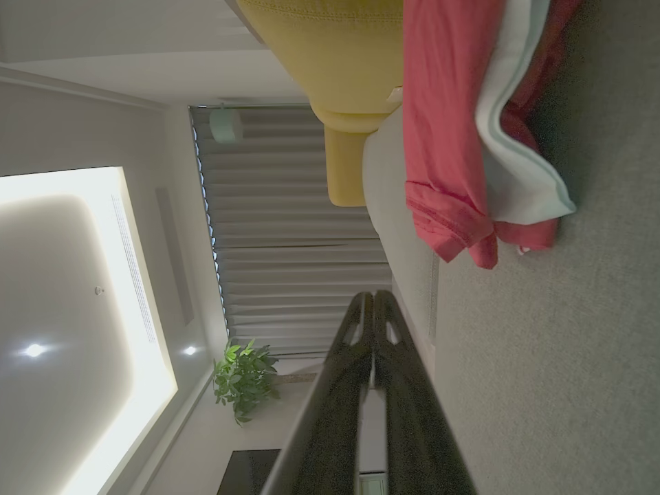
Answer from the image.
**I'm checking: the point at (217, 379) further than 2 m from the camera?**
Yes.

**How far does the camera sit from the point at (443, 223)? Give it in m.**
Somewhere near 0.185 m.

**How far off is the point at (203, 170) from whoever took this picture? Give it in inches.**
It's 153.8 in away.

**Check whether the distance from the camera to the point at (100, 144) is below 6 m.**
Yes.

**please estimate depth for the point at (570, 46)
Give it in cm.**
Around 15.9 cm.

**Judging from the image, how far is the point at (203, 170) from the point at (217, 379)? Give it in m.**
It's about 2.247 m.

